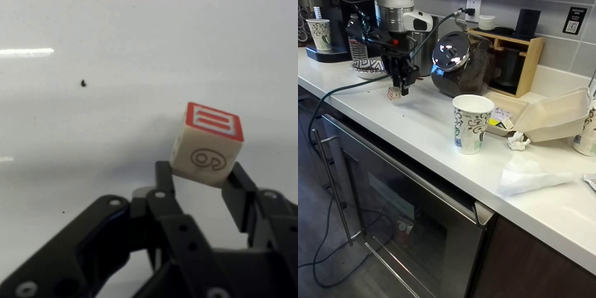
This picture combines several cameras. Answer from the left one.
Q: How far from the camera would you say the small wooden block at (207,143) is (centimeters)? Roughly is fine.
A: 14
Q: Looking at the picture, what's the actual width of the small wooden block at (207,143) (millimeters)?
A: 30
